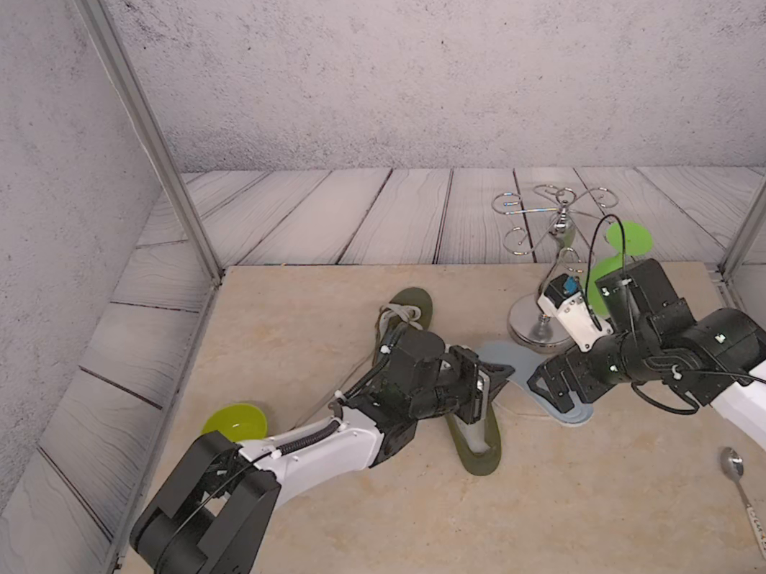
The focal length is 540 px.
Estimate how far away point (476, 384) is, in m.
0.756
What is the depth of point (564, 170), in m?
1.088
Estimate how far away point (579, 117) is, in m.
1.001
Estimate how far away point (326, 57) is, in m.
0.919
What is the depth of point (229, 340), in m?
1.118
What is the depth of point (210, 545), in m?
0.448
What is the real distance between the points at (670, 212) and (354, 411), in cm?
84.9
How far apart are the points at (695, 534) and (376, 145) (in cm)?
87.1
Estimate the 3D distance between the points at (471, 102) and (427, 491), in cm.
68.6
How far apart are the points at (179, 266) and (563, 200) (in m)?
0.791
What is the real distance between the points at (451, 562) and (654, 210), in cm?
80.9
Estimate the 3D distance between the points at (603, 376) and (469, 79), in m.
0.594
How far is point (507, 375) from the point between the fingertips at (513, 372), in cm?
3.3
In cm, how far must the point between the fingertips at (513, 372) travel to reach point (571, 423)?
14.2
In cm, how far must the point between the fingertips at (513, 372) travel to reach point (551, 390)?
19.3
